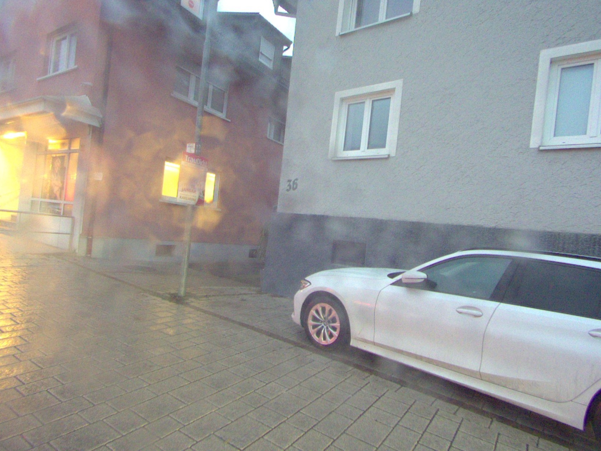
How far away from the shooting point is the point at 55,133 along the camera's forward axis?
10505 mm

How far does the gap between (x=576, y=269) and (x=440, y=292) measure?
3.59ft

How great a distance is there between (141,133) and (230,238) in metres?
4.92

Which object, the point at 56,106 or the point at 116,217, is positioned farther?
the point at 116,217

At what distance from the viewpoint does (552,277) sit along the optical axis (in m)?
3.16

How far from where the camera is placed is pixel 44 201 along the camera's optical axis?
10.9 m

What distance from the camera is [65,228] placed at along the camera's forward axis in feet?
32.1

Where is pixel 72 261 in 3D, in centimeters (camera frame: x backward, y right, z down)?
(-922, -574, 86)

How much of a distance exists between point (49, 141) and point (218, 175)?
5.17 m

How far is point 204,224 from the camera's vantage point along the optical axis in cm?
1295

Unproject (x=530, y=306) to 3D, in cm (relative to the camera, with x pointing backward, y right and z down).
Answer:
(-313, 192, 65)

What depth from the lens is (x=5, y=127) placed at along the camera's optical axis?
34.7ft

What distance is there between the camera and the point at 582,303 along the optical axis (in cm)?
293

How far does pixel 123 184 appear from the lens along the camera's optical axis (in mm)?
10380

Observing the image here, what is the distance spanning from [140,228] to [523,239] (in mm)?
9711

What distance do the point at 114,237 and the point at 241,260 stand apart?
17.4ft

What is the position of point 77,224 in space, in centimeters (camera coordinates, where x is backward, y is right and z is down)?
(-951, -578, -3)

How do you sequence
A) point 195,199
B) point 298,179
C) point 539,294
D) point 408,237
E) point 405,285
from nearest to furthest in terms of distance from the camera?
point 539,294 < point 405,285 < point 408,237 < point 195,199 < point 298,179

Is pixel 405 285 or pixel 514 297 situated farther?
pixel 405 285

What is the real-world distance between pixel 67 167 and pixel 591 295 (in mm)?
11329

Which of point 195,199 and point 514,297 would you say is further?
point 195,199

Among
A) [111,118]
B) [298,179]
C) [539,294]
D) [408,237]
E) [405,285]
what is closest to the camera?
[539,294]

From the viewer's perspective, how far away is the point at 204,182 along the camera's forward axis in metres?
6.61
